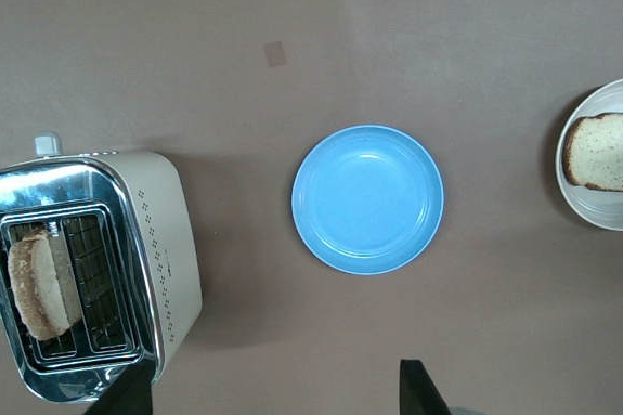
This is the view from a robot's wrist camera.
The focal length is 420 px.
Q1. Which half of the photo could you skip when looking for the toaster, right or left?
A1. right

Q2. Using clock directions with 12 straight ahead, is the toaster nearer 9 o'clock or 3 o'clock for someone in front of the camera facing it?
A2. 3 o'clock

